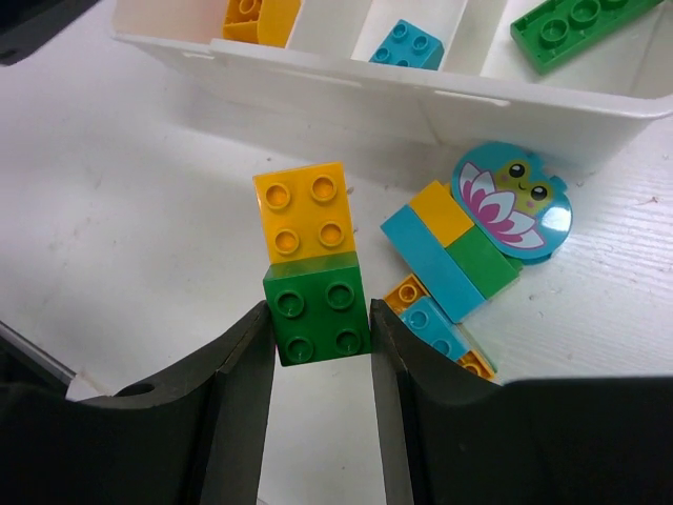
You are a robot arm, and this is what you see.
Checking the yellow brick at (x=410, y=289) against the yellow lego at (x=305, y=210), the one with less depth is the yellow lego.
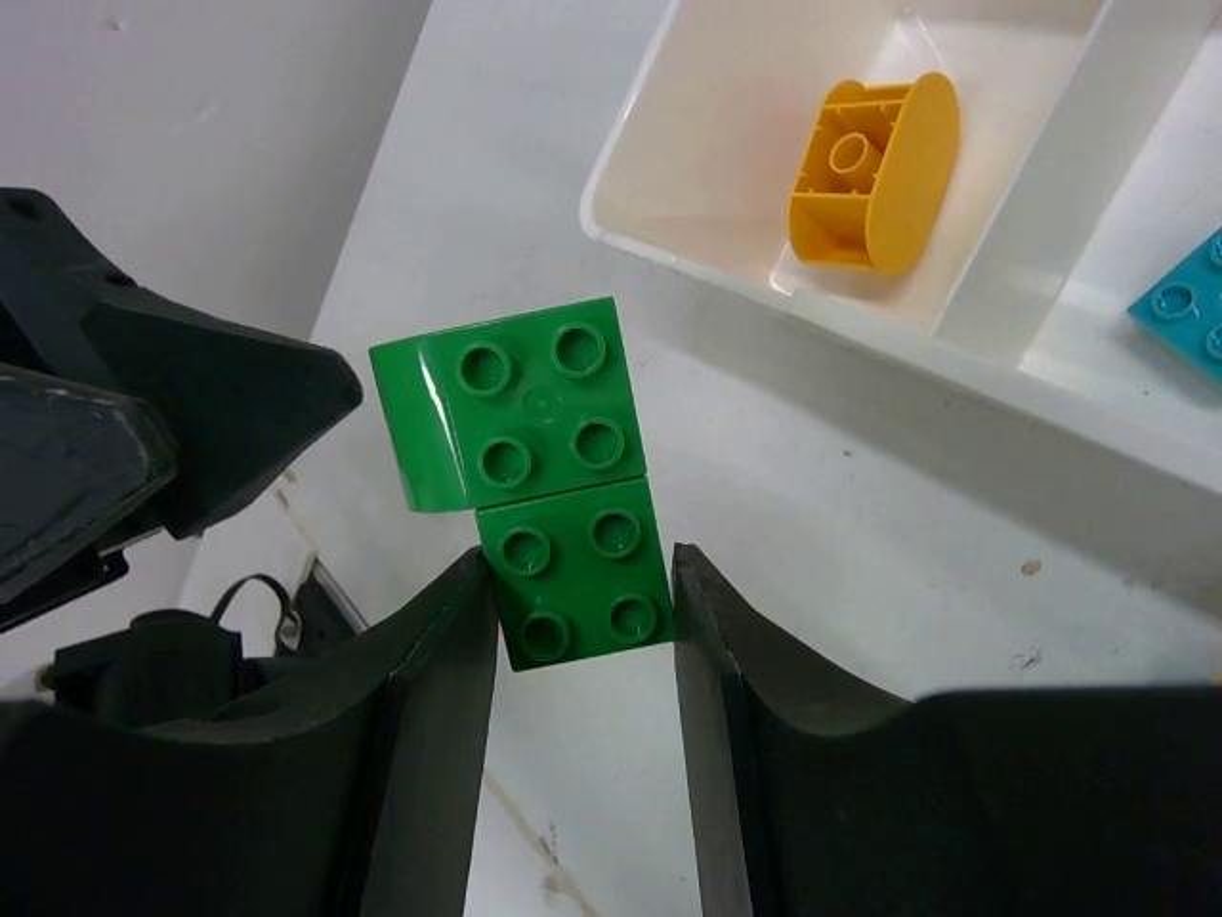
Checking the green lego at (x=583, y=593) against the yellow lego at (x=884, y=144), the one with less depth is the green lego.
